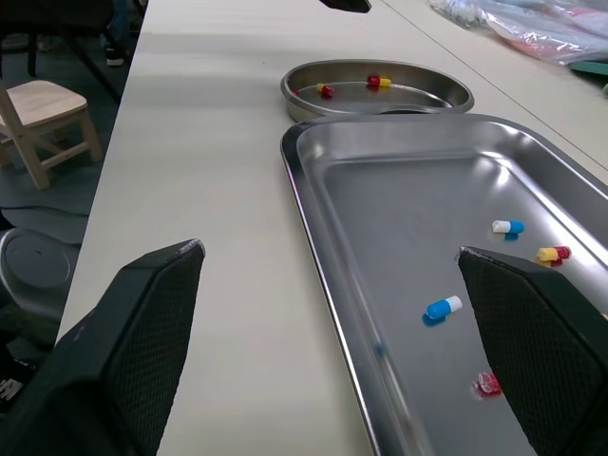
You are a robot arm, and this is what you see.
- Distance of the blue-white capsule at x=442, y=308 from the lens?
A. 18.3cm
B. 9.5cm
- A
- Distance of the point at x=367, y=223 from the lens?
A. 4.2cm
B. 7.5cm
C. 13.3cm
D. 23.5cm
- D
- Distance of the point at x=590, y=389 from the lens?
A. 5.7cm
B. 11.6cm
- A
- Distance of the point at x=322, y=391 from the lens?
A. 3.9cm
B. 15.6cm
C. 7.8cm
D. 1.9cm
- B
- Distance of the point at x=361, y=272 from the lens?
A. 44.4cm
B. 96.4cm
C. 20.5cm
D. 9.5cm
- C
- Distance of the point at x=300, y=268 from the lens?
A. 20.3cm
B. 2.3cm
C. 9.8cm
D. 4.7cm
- A
